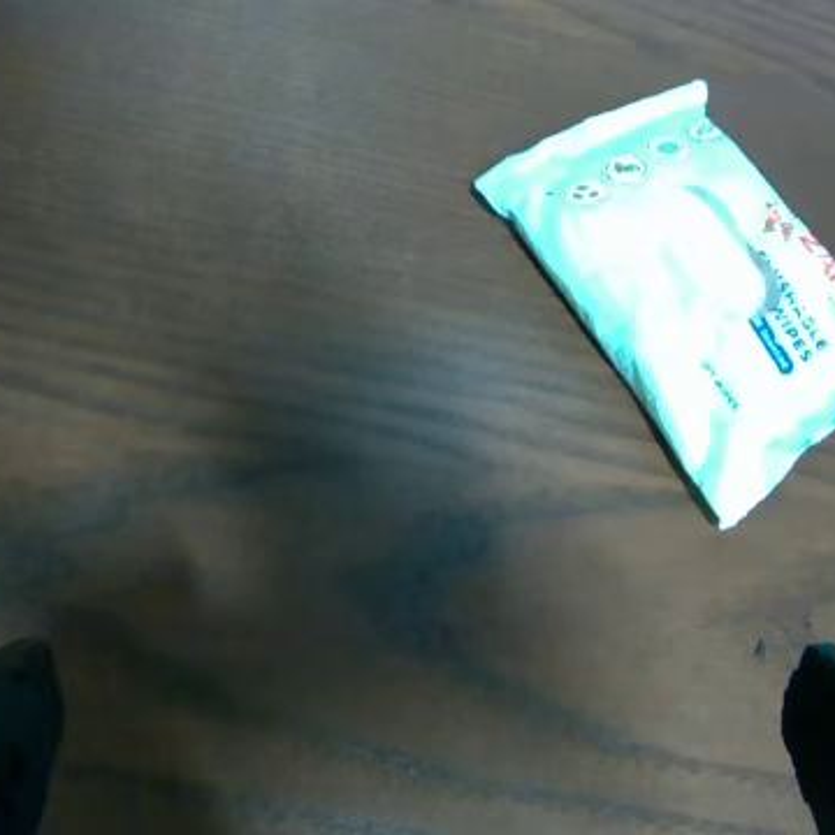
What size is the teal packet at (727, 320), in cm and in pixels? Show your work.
Real size: about 12.2 cm
Opposite edges: (580, 123), (819, 442)
Size in pixels = sqrt((819 - 580)^2 + (442 - 123)^2) = 399 px
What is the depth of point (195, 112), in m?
0.232
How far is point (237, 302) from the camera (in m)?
0.210
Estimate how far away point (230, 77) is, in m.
0.240
